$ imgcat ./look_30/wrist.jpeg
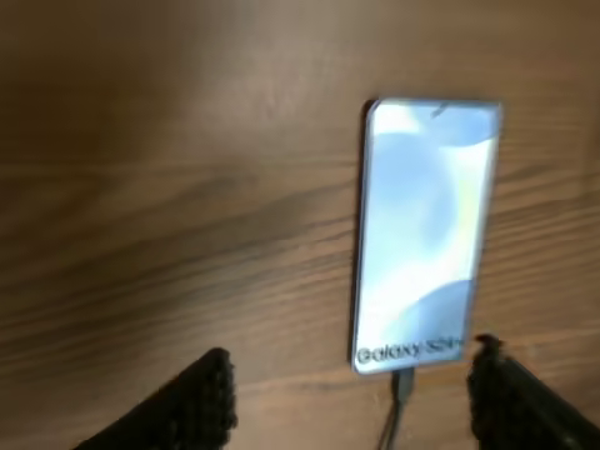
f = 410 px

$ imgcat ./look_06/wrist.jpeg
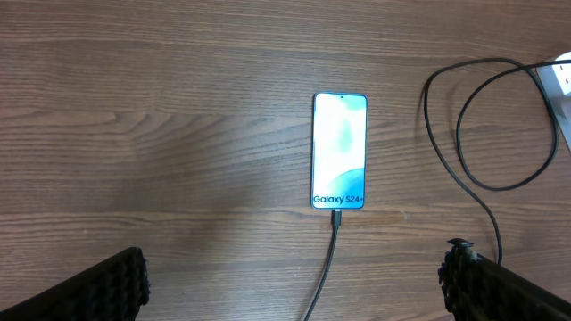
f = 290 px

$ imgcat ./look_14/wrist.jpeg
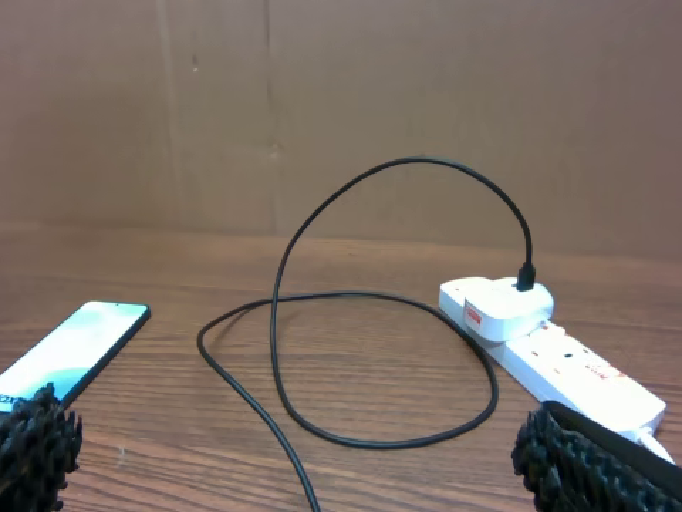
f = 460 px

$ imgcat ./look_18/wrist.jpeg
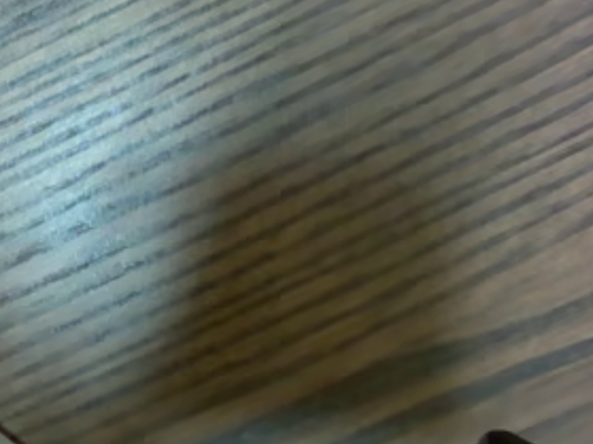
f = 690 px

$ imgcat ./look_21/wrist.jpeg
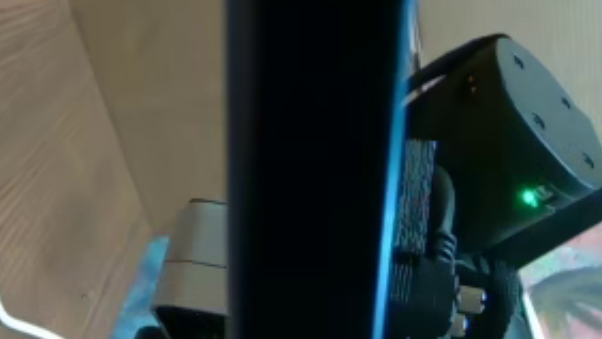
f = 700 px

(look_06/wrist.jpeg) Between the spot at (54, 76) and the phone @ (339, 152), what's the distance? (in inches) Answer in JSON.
{"answer_in": 14.3}

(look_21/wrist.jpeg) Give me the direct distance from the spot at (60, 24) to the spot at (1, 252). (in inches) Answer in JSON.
{"answer_in": 13.9}

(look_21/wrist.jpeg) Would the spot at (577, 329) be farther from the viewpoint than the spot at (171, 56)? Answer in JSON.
{"answer": true}

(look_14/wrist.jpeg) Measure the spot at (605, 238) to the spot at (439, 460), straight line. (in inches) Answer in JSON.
{"answer_in": 16.8}

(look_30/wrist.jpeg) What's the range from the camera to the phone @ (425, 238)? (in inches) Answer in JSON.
{"answer_in": 8.6}

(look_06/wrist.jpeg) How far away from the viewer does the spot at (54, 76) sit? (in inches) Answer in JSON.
{"answer_in": 13.5}

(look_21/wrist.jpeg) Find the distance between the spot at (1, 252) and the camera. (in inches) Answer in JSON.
{"answer_in": 25.9}

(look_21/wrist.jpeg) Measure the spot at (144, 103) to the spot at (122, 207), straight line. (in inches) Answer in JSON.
{"answer_in": 6.0}

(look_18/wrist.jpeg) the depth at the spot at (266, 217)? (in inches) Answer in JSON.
{"answer_in": 4.9}

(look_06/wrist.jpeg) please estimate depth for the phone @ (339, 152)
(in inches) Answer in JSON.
{"answer_in": 15.6}

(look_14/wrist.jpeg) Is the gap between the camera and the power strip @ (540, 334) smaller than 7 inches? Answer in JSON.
{"answer": false}

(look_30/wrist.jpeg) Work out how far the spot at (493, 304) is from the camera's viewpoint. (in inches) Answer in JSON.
{"answer_in": 10.0}

